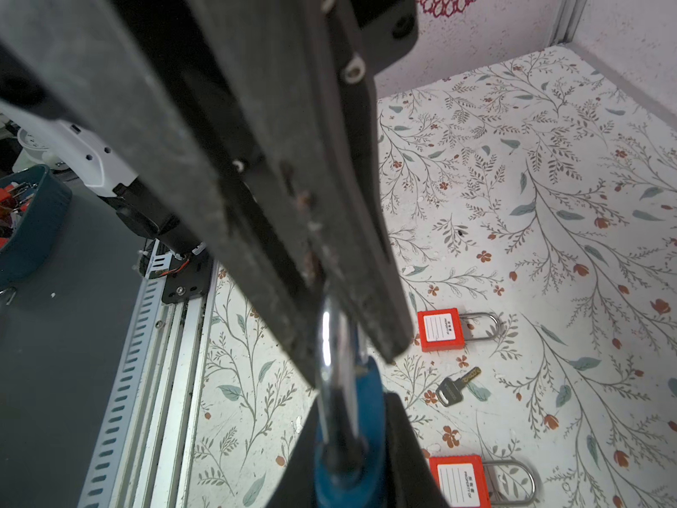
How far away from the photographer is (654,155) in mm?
360

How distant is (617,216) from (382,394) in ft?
1.407

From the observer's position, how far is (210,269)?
451 mm

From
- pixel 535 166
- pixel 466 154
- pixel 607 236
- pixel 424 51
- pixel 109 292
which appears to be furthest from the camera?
pixel 424 51

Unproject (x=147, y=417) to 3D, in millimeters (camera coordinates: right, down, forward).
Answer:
(-227, 183, 364)

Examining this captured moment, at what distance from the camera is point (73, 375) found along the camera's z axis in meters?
0.428

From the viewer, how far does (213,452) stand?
0.327 m

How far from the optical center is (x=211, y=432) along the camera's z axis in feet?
1.110

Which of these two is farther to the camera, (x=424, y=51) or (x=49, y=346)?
(x=424, y=51)

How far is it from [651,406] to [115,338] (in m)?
0.641

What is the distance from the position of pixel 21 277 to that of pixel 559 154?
3.065 feet

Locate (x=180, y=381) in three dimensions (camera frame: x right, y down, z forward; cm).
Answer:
(-19.9, 15.1, 38.0)

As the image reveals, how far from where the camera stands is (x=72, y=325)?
477mm

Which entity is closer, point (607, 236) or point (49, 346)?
point (607, 236)

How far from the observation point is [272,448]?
313 millimetres

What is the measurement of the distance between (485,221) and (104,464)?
0.542 m

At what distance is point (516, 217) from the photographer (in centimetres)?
36.9
